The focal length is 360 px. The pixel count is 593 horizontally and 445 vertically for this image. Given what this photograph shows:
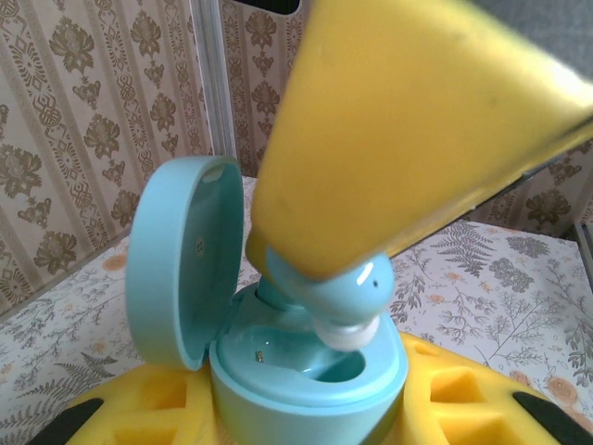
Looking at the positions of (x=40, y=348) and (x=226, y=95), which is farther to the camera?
(x=226, y=95)

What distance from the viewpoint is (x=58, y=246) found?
1.826 feet

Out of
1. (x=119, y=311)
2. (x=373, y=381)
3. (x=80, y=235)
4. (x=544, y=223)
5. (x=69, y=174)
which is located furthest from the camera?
(x=544, y=223)

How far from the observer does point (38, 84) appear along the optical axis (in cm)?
48.4

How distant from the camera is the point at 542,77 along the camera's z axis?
0.035m

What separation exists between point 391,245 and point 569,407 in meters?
0.445

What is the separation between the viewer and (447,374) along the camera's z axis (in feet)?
0.231

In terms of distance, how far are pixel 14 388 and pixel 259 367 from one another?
0.467 m

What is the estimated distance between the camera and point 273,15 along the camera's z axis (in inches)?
26.37

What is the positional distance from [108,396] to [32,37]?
57.8cm

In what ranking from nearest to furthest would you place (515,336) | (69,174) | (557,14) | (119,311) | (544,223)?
(557,14) → (515,336) → (119,311) → (69,174) → (544,223)

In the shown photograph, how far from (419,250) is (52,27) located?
616 mm

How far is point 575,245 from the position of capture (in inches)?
22.71

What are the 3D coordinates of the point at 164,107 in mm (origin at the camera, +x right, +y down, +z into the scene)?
(-261, -224, 694)

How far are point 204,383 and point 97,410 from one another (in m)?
0.018

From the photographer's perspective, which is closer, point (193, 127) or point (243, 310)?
point (243, 310)

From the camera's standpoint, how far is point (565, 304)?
472mm

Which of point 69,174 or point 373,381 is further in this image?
point 69,174

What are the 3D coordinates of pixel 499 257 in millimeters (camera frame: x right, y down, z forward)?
(311, 53, 557)

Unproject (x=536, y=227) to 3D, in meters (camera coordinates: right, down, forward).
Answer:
(0.438, 0.008, 0.662)

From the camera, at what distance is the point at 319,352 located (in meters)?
0.071

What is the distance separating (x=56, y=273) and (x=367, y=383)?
639 mm

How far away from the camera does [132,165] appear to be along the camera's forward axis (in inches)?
25.75
